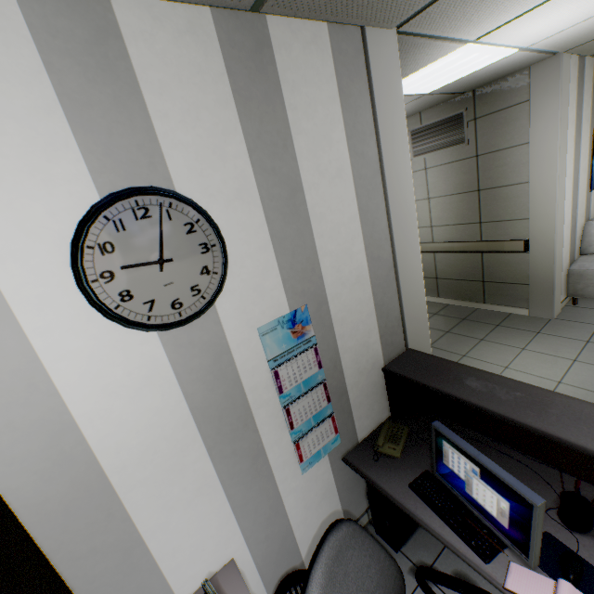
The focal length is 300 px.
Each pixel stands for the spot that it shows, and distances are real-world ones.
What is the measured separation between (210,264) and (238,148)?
572mm

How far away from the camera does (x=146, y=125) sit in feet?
3.86

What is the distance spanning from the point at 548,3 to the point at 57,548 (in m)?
4.06

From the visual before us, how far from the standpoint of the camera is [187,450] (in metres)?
1.44

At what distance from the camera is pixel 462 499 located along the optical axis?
1496 mm

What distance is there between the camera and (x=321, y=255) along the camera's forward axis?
1762 millimetres

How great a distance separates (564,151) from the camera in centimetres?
373

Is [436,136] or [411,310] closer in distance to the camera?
[411,310]

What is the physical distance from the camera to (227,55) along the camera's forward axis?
1.32 m

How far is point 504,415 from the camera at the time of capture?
4.97 ft

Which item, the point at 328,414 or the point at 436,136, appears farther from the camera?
the point at 436,136

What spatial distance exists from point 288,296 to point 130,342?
80 centimetres

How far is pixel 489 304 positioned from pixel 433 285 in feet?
3.29

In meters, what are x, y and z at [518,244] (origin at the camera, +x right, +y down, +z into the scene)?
(3.20, -0.76, 4.29)

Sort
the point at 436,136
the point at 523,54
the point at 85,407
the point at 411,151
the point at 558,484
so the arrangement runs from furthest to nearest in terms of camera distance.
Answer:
the point at 411,151 → the point at 436,136 → the point at 523,54 → the point at 558,484 → the point at 85,407

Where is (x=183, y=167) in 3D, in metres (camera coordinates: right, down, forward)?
(-0.49, -0.55, 1.27)

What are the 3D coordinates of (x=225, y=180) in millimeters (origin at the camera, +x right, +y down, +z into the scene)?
(-334, -542, 1381)

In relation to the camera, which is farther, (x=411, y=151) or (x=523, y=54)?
(x=411, y=151)

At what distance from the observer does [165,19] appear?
1.17 m

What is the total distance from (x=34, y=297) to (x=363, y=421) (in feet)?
6.64

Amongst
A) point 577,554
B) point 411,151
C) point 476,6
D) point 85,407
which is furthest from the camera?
point 411,151

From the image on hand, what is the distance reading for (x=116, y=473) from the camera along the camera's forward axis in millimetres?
1271

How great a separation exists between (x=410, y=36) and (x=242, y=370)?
7.95ft
